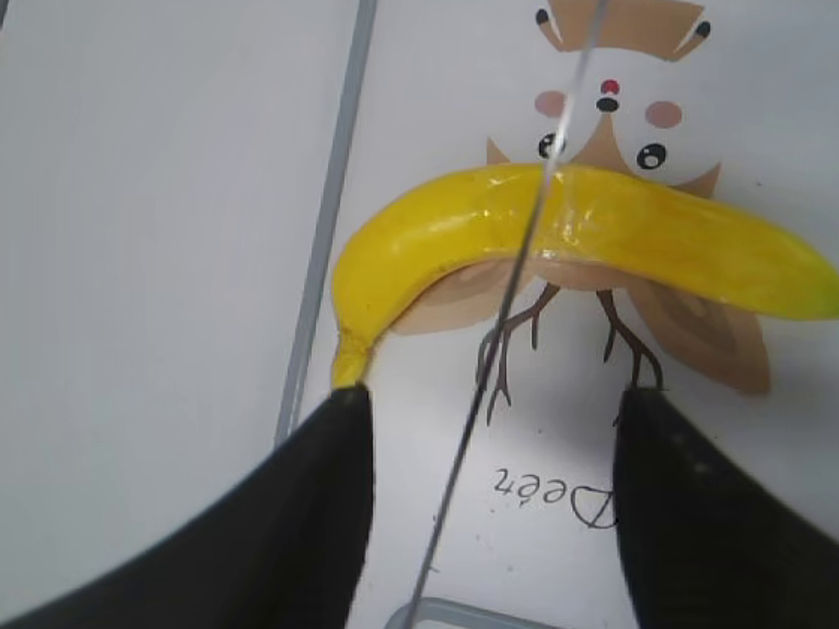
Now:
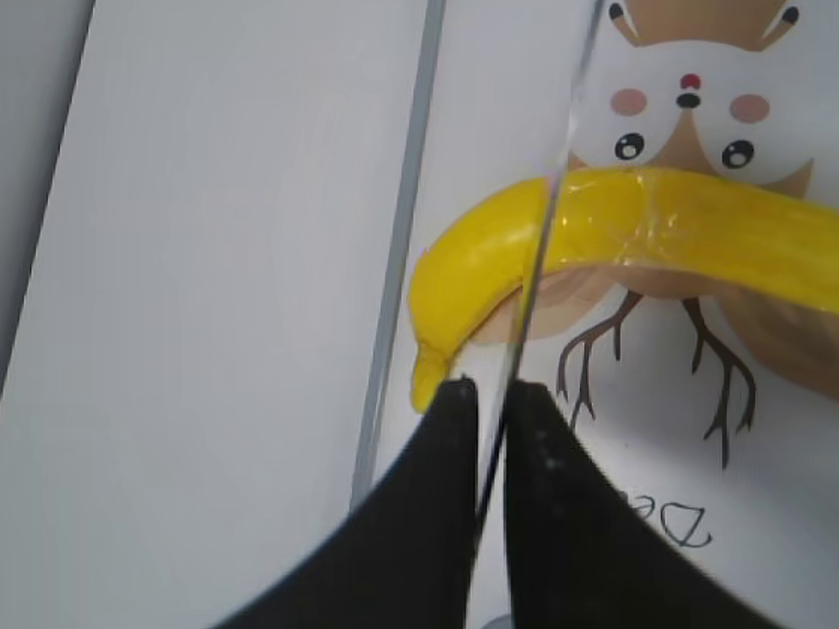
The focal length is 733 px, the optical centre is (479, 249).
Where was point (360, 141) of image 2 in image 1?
[287, 130]
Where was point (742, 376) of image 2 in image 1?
[650, 365]
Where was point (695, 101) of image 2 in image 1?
[614, 105]
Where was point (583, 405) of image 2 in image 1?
[500, 392]
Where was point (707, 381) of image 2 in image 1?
[618, 369]
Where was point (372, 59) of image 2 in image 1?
[302, 49]
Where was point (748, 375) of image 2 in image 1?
[656, 364]
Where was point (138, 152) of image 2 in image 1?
[52, 132]
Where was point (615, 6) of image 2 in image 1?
[541, 12]
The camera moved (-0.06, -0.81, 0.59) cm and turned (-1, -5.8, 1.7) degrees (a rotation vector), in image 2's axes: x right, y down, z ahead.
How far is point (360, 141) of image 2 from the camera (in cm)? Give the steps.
Same point in image 1: (287, 130)
Lens distortion: small
Without the rotation = (287, 130) rotated by (1, 5.8, -1.7) degrees = (361, 124)
Shift in y = 124 − 141 = -17 px
Pixels from centre = 124 − 249 = -125 px
Depth = (focal length × move down − pixels from centre × move ahead) / shift = (733 × (-0.81) − (-125) × 0.59) / (-17) = (-593.73 − (-73.75)) / (-17) = -519.98 / (-17) = 30.6 cm
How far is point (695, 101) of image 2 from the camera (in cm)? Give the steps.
Same point in image 1: (614, 105)
Lens distortion: small
Without the rotation = (614, 105) rotated by (1, 5.8, -1.7) degrees = (688, 83)
Shift in y = 83 − 101 = -18 px
Pixels from centre = 83 − 249 = -166 px
Depth = (focal length × move down − pixels from centre × move ahead) / shift = (733 × (-0.81) − (-166) × 0.59) / (-18) = (-593.73 − (-97.94)) / (-18) = -495.79 / (-18) = 27.5 cm
